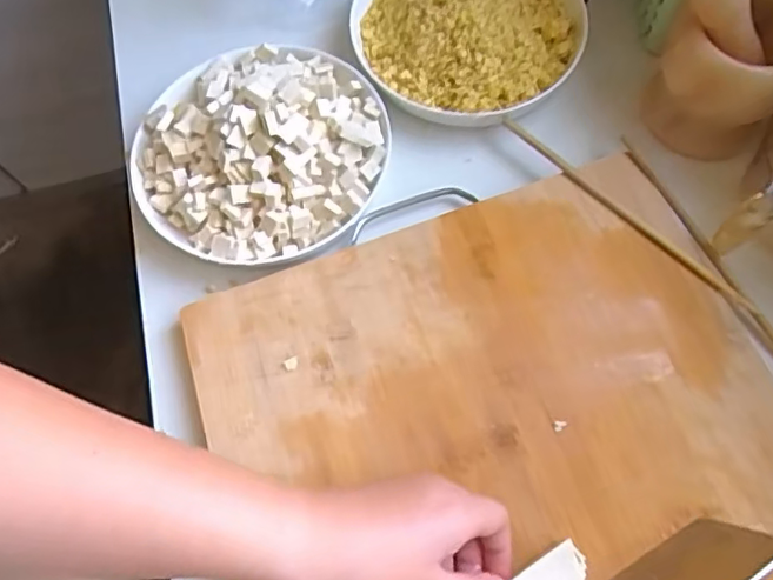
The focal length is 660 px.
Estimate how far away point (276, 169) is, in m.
0.472
